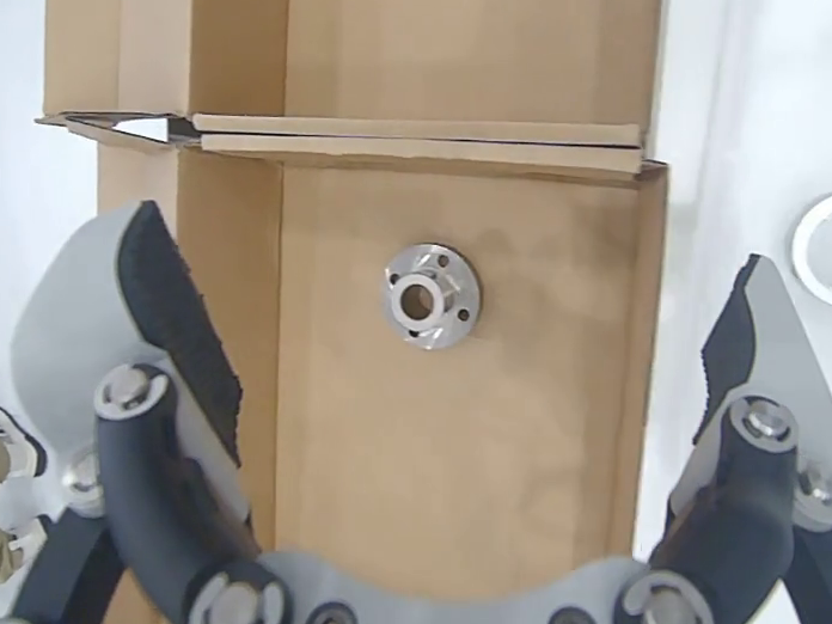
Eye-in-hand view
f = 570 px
What would you say the width of the round metal flange at x=429, y=285 is? [cm] A rough figure will do.
I'd say 5 centimetres.
How far is the round metal flange at x=429, y=285 from where the picture was taken? [cm] A rough figure will do.
The camera is 29 centimetres from the round metal flange at x=429, y=285.
